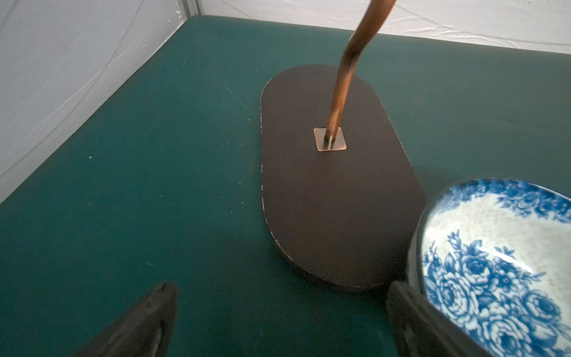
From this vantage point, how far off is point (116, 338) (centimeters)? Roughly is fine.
7 centimeters
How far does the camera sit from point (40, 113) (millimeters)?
219 millimeters
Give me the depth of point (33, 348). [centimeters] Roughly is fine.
13 centimeters
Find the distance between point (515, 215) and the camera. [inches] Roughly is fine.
5 inches
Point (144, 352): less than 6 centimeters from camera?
no
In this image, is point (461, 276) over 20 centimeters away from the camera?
no
